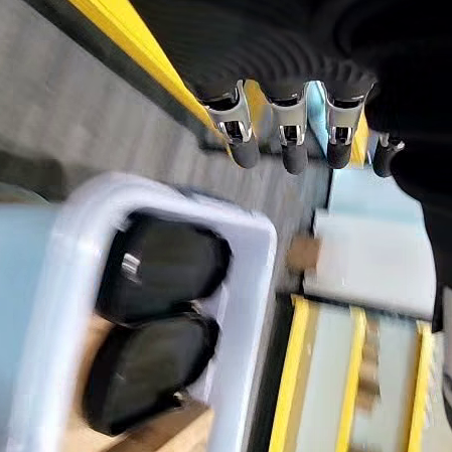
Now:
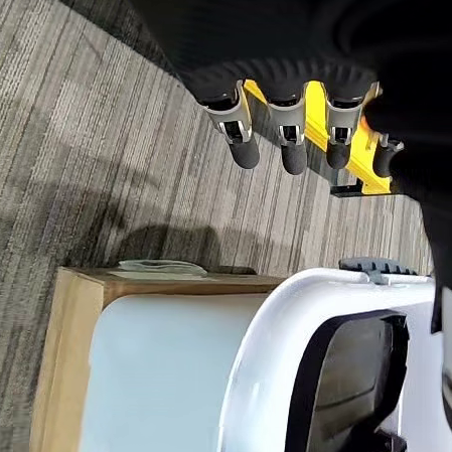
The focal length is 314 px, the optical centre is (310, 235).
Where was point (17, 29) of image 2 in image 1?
out of view
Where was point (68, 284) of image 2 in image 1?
out of view
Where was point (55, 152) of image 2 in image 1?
out of view
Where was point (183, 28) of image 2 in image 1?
on the gripper
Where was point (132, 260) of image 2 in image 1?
out of view
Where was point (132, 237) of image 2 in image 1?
out of view
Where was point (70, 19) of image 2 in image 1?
out of view
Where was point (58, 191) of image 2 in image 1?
out of view
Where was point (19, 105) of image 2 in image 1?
out of view
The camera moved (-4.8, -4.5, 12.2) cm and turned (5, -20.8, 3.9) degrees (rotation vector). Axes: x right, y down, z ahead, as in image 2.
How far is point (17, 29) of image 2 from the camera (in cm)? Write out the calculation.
Match in image 1: out of view, so can't triangulate
Depth by eye: about 42.5 cm
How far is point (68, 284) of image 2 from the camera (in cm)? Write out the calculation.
Match in image 1: out of view, so can't triangulate
Depth by eye: about 41.3 cm
